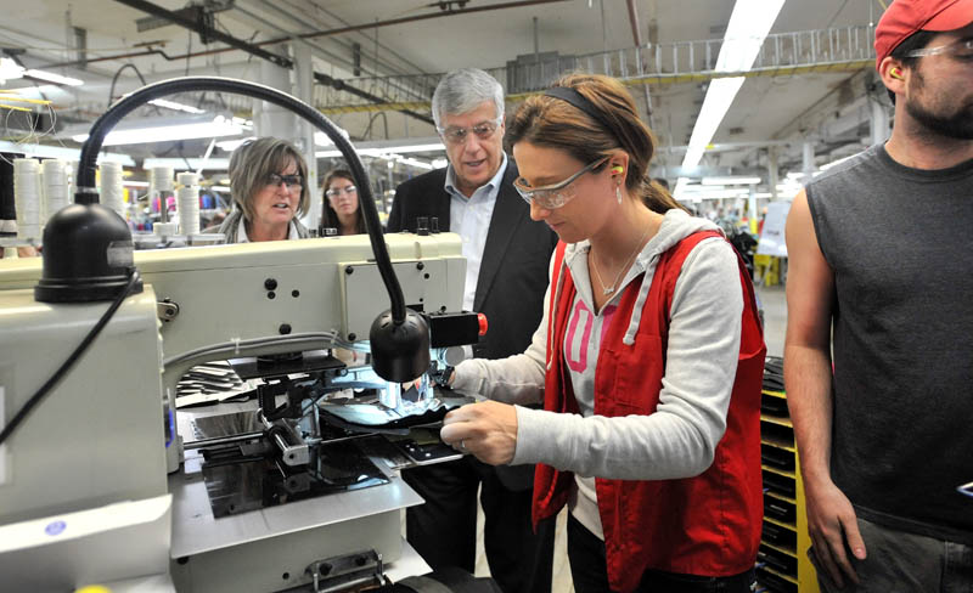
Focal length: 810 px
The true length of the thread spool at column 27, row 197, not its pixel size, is 0.14 m.
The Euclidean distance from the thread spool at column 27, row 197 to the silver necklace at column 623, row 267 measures 1.05 m.
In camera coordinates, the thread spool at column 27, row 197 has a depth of 1.43 m.
